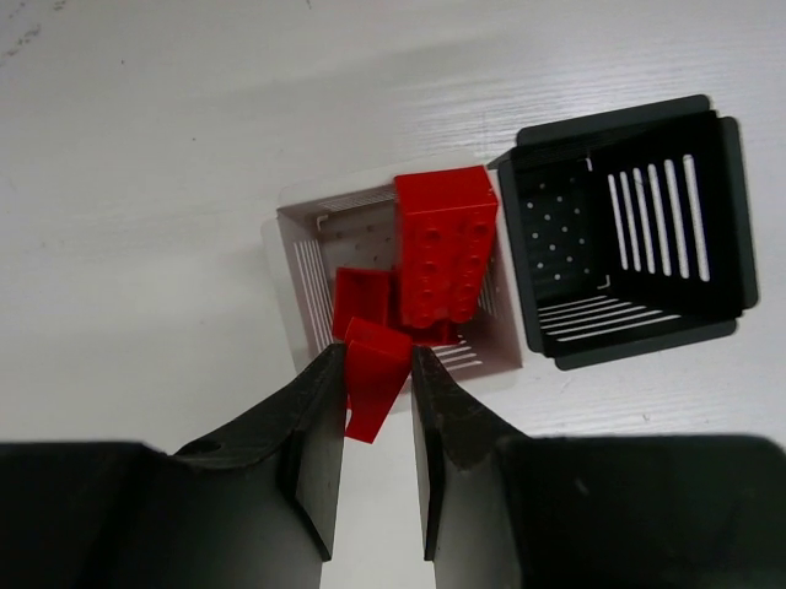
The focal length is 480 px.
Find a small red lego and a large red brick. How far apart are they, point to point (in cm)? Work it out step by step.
Small red lego: pixel (372, 379), depth ~ 14.4 cm
Large red brick: pixel (445, 246), depth ~ 16.4 cm
Difference across the image ~ 4.9 cm
Depth difference = 16.4 - 14.4 = 2.0 cm
Straight-line distance = sqrt(difference across the image**2 + depth difference**2) = sqrt(4.9**2 + 2.0**2) = 5.3 cm
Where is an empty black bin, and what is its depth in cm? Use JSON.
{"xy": [634, 233], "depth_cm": 23.5}
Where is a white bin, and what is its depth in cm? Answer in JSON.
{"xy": [301, 276], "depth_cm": 18.5}
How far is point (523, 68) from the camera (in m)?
0.261
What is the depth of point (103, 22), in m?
0.253
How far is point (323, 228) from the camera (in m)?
0.267
